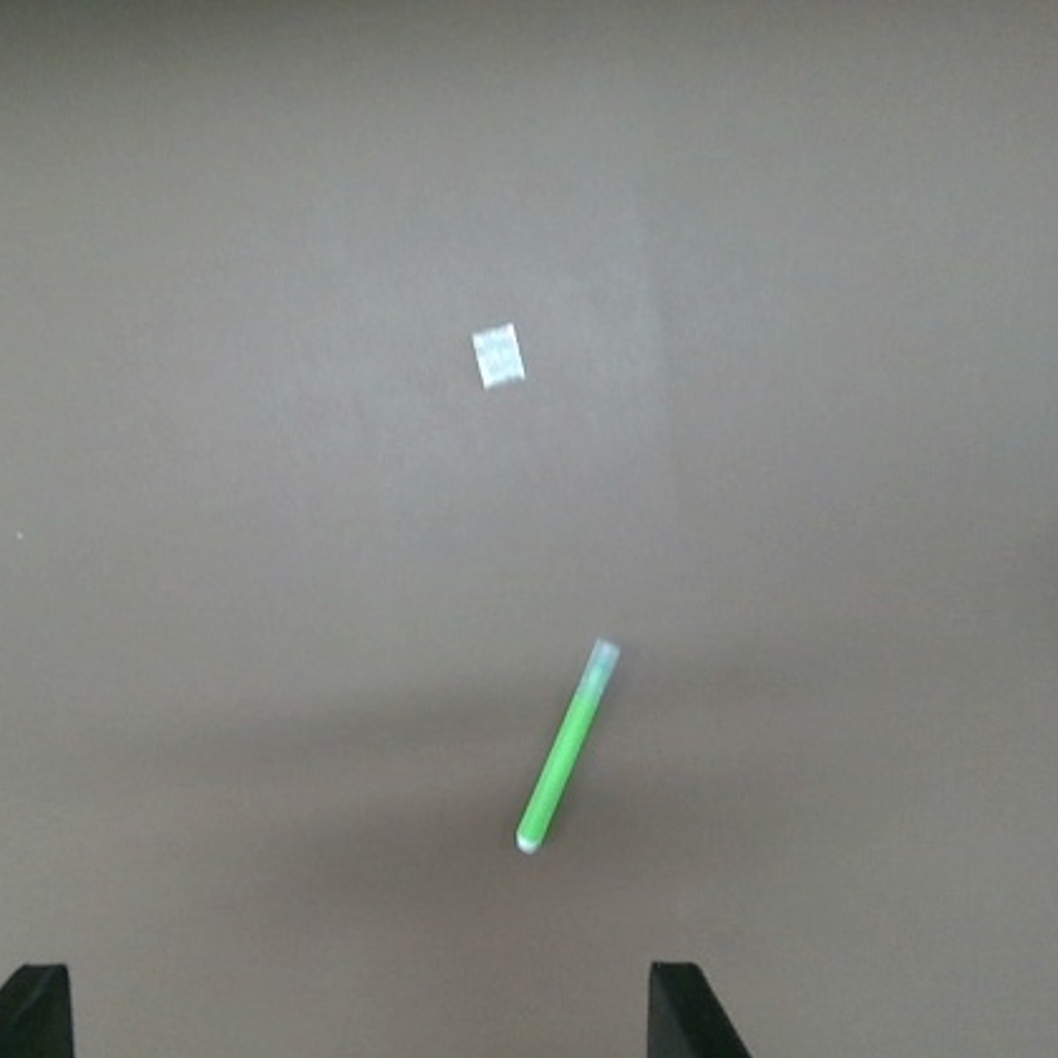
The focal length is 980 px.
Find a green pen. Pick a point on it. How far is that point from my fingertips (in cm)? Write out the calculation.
Where the fingertips would meet: at (362, 984), depth ≈ 16.4 cm
Green pen: at (575, 729), depth ≈ 57.4 cm
Forward = object depth - fingertip depth = 57.4 - 16.4 = 41.0 cm
Right of the fingertips ≈ 10.0 cm
Down from the fingertips ≈ 0.5 cm
Total distance = sqrt(forward^2 + right^2 + down^2) = sqrt(41.0^2 + 10.0^2 + 0.5^2) = 42.2 cm
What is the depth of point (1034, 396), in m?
0.543
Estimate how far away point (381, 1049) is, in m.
0.614
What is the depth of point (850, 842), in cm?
58.1
